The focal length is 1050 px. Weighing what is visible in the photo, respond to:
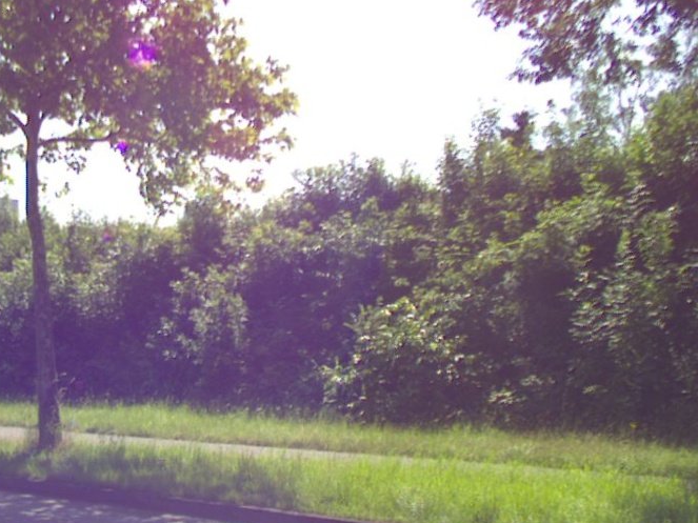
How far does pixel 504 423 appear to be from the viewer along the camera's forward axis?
21.9 metres

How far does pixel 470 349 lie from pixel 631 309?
3.46m

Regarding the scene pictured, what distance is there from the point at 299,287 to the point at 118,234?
5949 millimetres

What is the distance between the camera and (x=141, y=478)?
38.9ft

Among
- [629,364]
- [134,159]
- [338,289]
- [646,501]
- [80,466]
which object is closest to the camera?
[646,501]

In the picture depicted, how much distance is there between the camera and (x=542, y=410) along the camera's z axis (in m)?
21.8

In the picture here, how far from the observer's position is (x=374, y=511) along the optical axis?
10221 mm

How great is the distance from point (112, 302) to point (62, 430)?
49.0ft

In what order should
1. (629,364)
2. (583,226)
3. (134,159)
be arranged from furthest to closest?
(583,226)
(629,364)
(134,159)

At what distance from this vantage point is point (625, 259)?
25382mm

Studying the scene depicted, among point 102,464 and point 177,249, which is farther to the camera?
point 177,249

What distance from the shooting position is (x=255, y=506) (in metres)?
10.4

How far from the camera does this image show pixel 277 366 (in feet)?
84.8

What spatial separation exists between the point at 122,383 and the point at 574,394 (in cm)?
1124

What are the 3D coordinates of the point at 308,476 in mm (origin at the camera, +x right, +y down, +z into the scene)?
(-442, 2328, 11915)

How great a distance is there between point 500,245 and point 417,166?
570 cm

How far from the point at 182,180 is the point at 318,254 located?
36.1 feet

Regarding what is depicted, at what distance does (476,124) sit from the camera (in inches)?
1247

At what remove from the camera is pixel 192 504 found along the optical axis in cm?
1061

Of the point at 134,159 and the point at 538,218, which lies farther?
the point at 538,218

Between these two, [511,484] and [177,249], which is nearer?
[511,484]

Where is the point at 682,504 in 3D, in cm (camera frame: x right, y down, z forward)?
(306, 227, 1103)

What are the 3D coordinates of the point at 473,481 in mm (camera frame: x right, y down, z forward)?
(1315, 2360, 12184)
